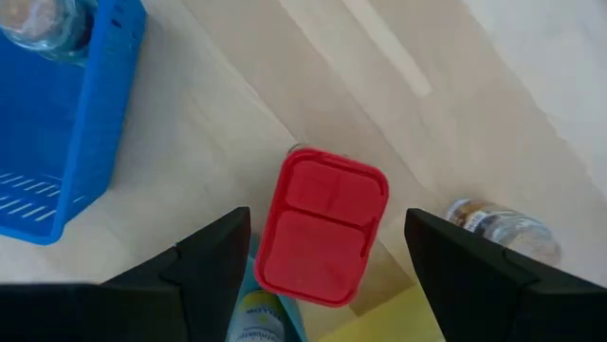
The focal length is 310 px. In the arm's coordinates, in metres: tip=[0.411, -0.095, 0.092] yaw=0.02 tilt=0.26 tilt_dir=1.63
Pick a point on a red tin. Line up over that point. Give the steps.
Red tin: at (321, 228)
Going straight down, the gripper lands at: (327, 209)
Offset right in the picture ≈ -0.003 m
Offset up in the picture ≈ -0.009 m
Picture right, in the arm's axes = (cos(yaw), sin(yaw)) = (cos(0.02), sin(0.02)) = (1.000, 0.020)
Picture up, in the arm's axes = (-sin(yaw), cos(yaw)) = (-0.020, 1.000)
Move = offset right × picture right + offset up × picture up = -0.003 × (1.000, 0.020) + (-0.009) × (-0.020, 1.000) = (-0.003, -0.009) m
Target = tip + move = (0.411, -0.095) + (-0.003, -0.009) = (0.408, -0.104) m
Length of the move = √((-0.003)² + (-0.009)²) = 0.009 m
Lined up before the move (within 0.02 m)? 0.009 < 0.02, so yes
